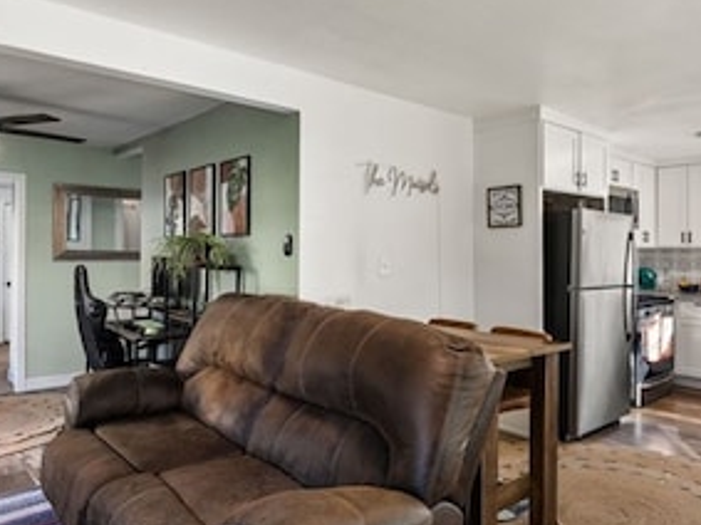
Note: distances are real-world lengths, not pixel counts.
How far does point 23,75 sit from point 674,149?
5.22m

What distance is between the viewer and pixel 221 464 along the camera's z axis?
242 centimetres

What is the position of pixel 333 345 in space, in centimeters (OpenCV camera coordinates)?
(-4, 31, 233)

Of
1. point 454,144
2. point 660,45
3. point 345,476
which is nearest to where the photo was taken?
point 345,476

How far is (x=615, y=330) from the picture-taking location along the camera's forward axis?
430 cm

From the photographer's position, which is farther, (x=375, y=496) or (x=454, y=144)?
(x=454, y=144)

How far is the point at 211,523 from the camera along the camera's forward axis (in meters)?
1.96

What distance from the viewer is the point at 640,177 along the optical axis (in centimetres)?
561

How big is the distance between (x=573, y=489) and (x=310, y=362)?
177 centimetres

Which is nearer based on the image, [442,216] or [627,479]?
[627,479]

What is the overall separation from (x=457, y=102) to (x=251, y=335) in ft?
7.40

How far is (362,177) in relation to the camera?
3953mm

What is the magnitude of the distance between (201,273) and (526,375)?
2659 mm

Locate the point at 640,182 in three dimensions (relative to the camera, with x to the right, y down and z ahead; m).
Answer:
(2.94, -0.81, 5.62)

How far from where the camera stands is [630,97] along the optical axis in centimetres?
369

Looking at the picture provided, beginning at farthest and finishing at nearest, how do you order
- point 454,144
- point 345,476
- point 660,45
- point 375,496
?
point 454,144
point 660,45
point 345,476
point 375,496

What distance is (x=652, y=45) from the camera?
2.77 m

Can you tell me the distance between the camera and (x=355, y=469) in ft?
6.66

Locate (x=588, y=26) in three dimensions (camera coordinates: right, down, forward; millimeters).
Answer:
(1107, -1090, 2576)

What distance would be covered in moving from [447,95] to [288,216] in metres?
1.32

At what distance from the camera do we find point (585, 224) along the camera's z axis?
13.2 ft

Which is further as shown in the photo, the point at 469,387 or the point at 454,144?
the point at 454,144

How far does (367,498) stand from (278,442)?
752 mm
